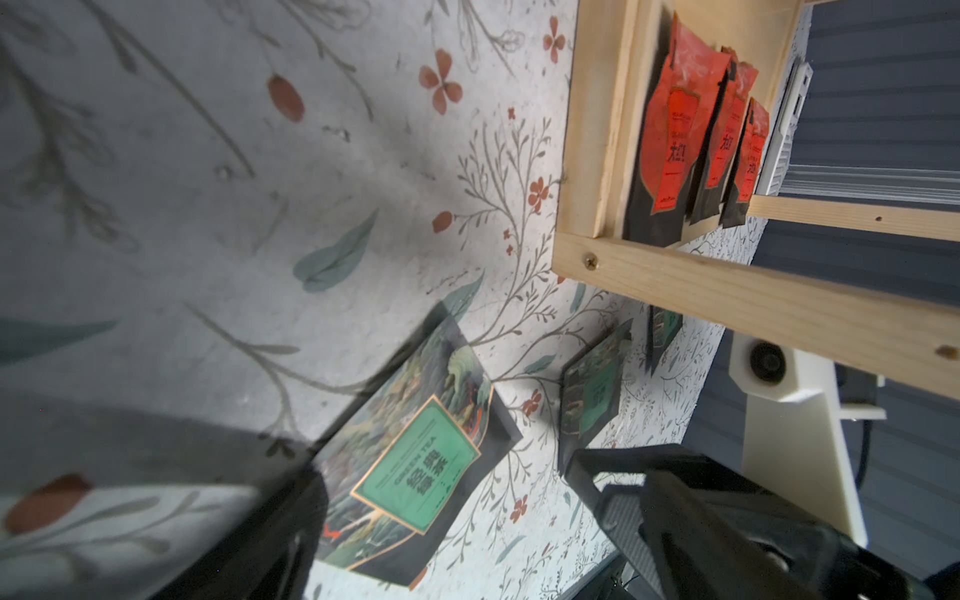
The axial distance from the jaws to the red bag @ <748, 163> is 23 cm.
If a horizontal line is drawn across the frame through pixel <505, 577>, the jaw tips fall above it.
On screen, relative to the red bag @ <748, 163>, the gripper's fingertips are lower.
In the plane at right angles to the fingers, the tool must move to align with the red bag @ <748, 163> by 22 cm right and 6 cm up.
